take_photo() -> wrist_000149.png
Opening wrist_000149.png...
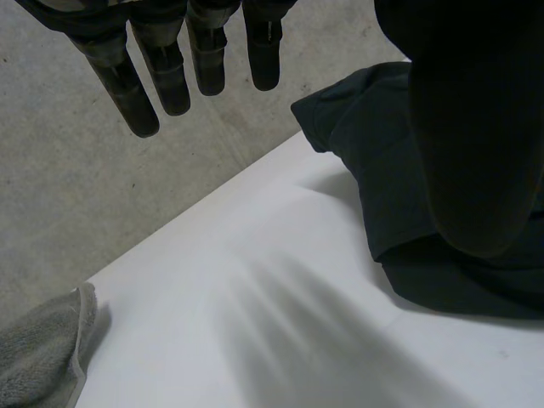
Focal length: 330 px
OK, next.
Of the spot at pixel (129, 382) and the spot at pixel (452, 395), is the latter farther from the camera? no
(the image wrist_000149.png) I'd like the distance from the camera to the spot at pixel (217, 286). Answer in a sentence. Measured from the camera, the spot at pixel (217, 286) is 36 cm away.
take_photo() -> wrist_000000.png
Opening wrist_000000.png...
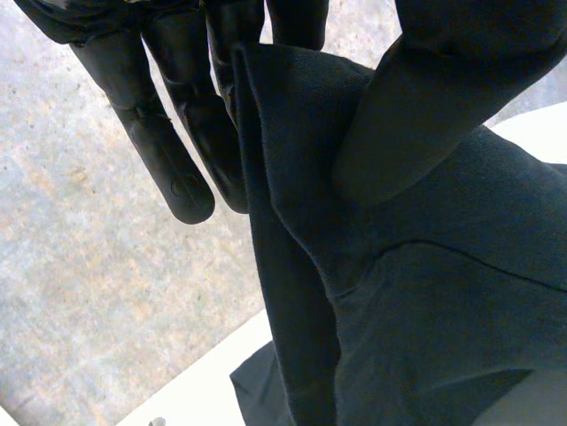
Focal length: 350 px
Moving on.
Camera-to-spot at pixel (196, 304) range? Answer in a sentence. The camera sees the spot at pixel (196, 304) at a depth of 68 cm.
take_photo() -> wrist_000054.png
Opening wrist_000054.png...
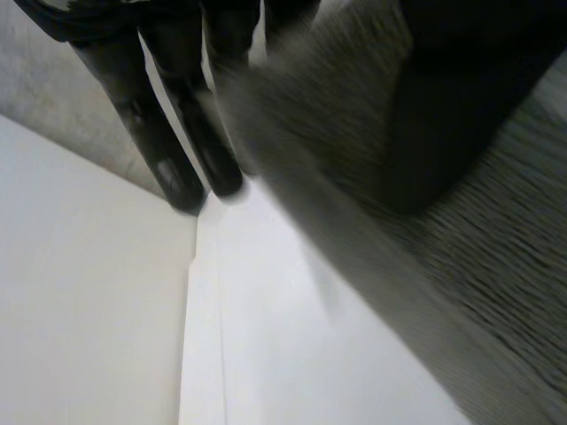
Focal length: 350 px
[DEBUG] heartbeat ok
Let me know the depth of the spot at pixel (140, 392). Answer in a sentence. The image puts the spot at pixel (140, 392) at a depth of 30 cm.
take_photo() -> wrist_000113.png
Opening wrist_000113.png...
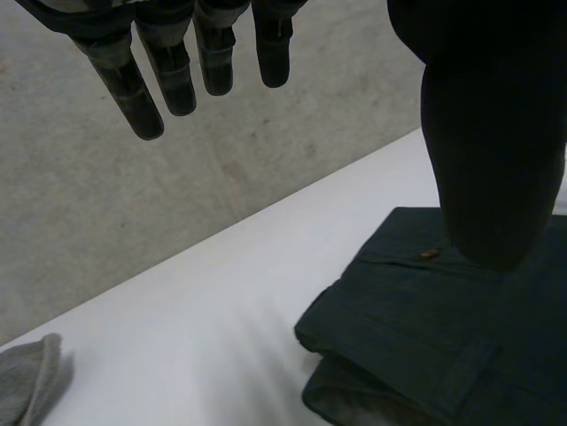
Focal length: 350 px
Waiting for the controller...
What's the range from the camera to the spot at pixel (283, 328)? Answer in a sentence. The depth of the spot at pixel (283, 328) is 36 cm.
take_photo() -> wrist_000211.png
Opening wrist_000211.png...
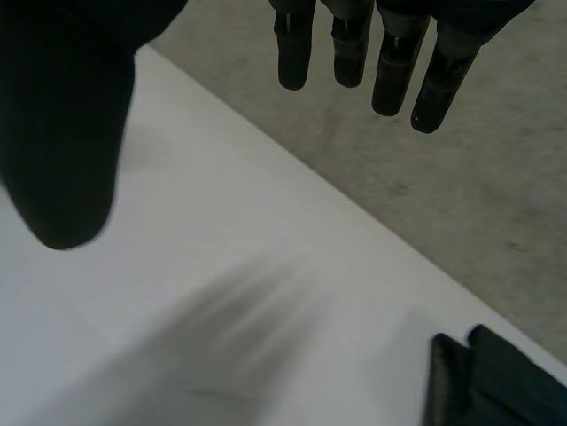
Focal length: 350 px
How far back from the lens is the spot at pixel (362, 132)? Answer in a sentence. The spot at pixel (362, 132) appears at a camera distance of 66 cm.
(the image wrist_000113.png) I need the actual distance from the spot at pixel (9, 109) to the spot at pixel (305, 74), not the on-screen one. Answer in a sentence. In the real scene, the spot at pixel (9, 109) and the spot at pixel (305, 74) are separated by 54 cm, point to point.
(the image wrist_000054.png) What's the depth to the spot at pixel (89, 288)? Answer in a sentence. Measured from the camera, the spot at pixel (89, 288) is 36 cm away.
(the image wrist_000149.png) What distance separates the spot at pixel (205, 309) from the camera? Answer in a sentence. In camera coordinates, the spot at pixel (205, 309) has a depth of 34 cm.
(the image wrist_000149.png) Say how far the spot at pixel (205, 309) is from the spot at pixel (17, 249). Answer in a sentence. The direct distance between the spot at pixel (205, 309) and the spot at pixel (17, 249) works out to 47 cm.
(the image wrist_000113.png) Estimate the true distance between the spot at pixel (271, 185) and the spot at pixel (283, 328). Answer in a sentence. The spot at pixel (283, 328) lies at a distance from the spot at pixel (271, 185) of about 44 cm.
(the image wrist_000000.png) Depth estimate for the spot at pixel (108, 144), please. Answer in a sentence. The spot at pixel (108, 144) has a depth from the camera of 63 cm.
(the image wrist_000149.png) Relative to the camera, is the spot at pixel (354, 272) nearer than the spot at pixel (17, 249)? yes
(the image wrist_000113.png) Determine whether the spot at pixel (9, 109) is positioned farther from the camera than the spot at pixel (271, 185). no
